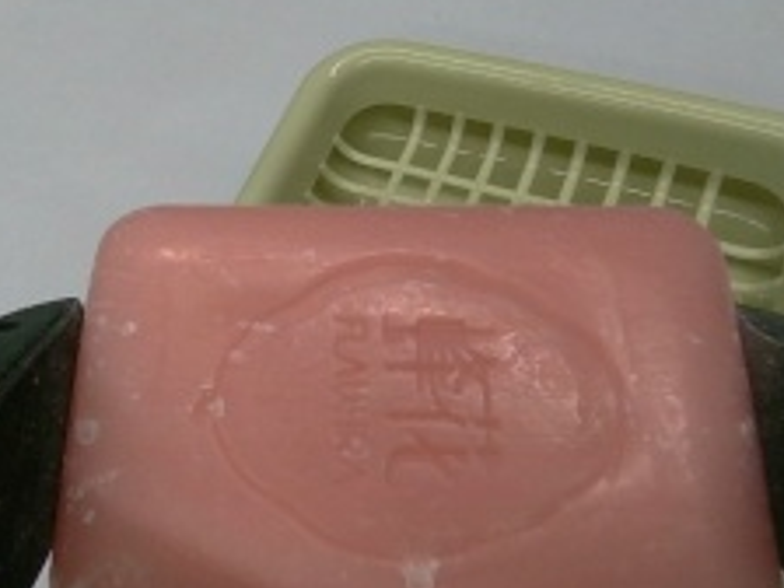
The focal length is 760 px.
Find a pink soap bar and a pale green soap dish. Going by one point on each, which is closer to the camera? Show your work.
Pink soap bar: pixel (411, 463), depth ~ 7.9 cm
Pale green soap dish: pixel (421, 124), depth ~ 18.9 cm
Comparison: 7.9 < 18.9
Closer: pink soap bar
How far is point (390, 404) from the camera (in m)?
0.08
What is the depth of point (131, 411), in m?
0.08
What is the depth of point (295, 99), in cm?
18.2
